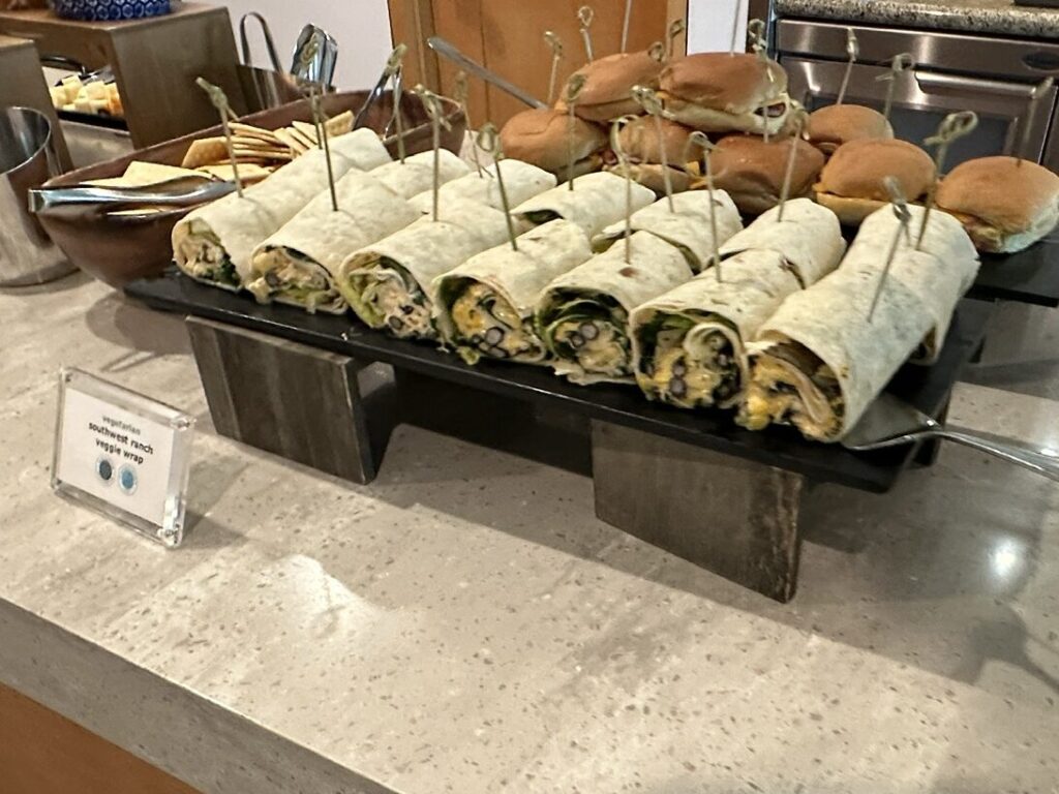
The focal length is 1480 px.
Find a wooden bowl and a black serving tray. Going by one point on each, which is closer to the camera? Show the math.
Wooden bowl: at (150, 234), depth ≈ 111.7 cm
Black serving tray: at (596, 395), depth ≈ 87.8 cm
Depths: 87.8 < 111.7
Closer: black serving tray
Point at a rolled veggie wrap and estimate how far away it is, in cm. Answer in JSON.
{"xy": [833, 353], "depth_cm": 81.1}
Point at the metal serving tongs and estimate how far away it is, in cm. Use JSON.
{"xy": [125, 195], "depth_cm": 111.6}
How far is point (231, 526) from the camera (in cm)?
94.4
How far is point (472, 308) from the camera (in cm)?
91.8
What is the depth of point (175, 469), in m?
0.913
